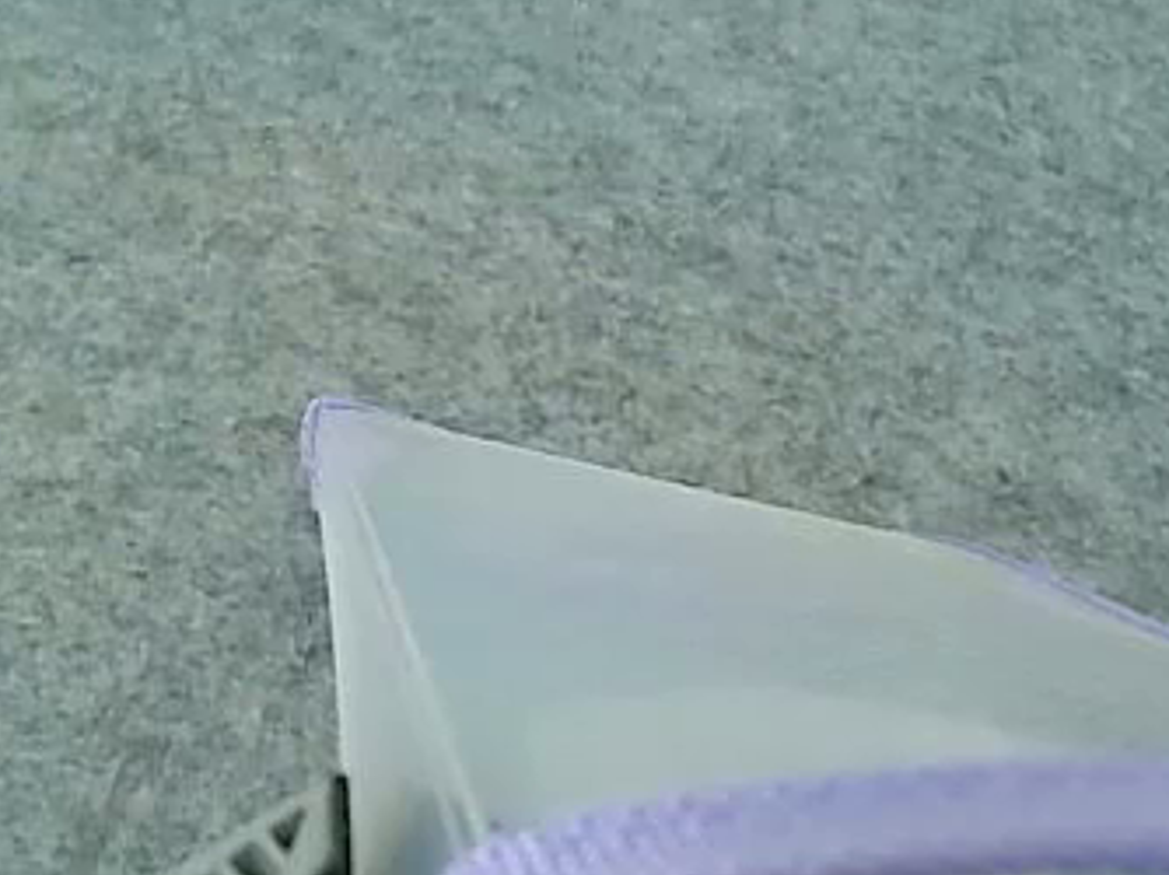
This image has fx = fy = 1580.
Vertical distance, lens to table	10 in
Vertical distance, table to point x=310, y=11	0 in
